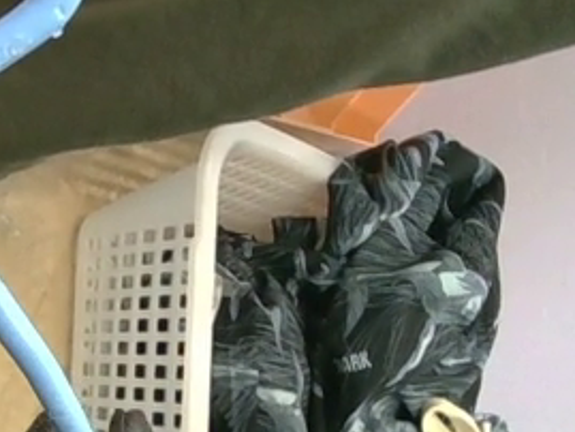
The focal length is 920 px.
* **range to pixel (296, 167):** 18.7 in.
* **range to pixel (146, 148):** 20.9 in.
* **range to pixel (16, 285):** 16.8 in.
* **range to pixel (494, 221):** 22.9 in.
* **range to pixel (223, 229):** 20.9 in.
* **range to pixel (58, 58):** 12.7 in.
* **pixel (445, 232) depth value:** 23.0 in.
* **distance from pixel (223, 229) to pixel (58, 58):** 8.8 in.
